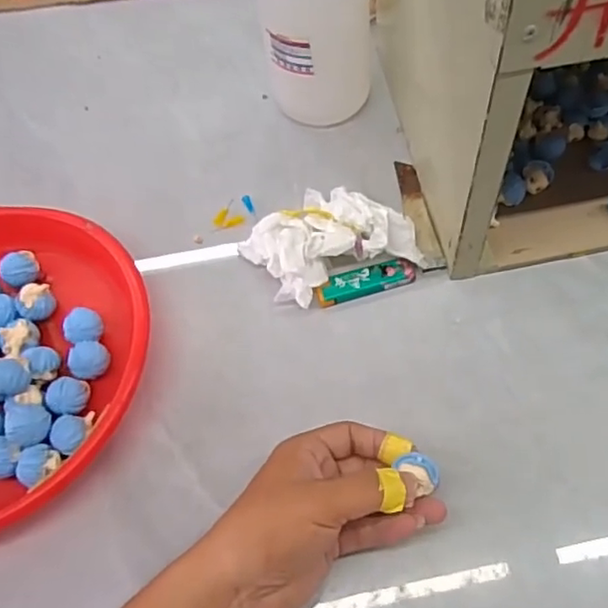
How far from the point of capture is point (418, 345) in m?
0.46

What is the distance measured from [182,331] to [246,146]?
192 millimetres

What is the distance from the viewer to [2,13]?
692 mm

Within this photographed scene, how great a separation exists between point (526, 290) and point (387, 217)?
0.12 metres

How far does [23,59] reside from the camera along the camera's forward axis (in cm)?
65.0

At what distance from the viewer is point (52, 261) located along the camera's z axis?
1.708ft

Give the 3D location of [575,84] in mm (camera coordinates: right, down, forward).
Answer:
(247, -200, 529)

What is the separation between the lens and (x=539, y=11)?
0.27 meters

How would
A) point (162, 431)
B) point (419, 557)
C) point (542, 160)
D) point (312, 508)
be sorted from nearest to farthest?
point (312, 508) < point (419, 557) < point (162, 431) < point (542, 160)

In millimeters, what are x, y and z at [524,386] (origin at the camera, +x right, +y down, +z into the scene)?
(160, 60, 434)

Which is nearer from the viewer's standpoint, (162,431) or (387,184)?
(162,431)

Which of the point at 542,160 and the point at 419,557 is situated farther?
the point at 542,160

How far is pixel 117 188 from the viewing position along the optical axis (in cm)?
55.7

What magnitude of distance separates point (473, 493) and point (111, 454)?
25.2cm

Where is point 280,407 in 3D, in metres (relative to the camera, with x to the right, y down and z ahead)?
(-0.016, 0.074, 0.445)

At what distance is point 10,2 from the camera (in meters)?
0.69

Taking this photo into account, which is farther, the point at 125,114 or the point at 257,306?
the point at 125,114

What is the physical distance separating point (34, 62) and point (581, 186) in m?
0.55

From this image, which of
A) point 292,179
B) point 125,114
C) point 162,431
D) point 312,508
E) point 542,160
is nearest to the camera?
point 312,508

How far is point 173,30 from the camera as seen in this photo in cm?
64.8

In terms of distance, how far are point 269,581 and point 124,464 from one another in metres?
0.15

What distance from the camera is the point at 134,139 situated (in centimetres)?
58.9

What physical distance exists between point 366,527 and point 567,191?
31.4cm
